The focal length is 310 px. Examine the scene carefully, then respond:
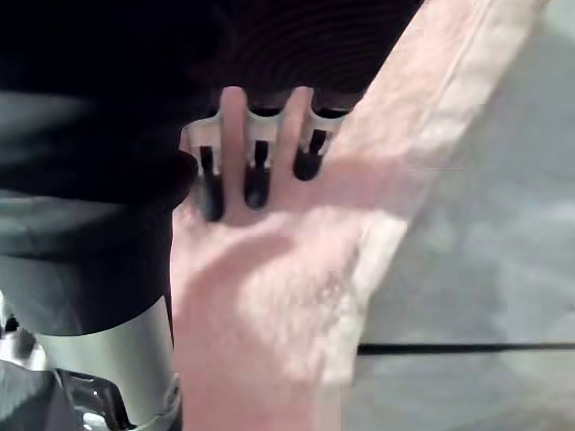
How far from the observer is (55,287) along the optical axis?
0.058 m

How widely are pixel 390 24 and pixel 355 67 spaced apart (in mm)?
12

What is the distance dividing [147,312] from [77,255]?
0.023 metres

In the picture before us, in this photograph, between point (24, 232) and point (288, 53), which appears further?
point (288, 53)

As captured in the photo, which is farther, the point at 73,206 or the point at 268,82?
the point at 268,82

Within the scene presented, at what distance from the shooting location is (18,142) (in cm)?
4.5

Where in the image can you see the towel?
(284, 303)

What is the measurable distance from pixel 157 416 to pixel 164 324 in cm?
3.1

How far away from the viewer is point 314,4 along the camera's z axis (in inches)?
2.52

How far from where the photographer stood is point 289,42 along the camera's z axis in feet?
0.234

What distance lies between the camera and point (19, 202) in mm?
50

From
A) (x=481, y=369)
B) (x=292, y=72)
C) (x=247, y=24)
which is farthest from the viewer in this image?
(x=481, y=369)

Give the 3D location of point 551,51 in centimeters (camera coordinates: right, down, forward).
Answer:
(14.7, -9.1, 19.0)

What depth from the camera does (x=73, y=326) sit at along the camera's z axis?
0.063m

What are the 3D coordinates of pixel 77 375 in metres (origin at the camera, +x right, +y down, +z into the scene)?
(-0.048, 0.037, 0.068)

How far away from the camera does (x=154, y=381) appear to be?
0.081m

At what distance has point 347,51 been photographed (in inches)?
3.11

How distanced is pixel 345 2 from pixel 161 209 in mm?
56
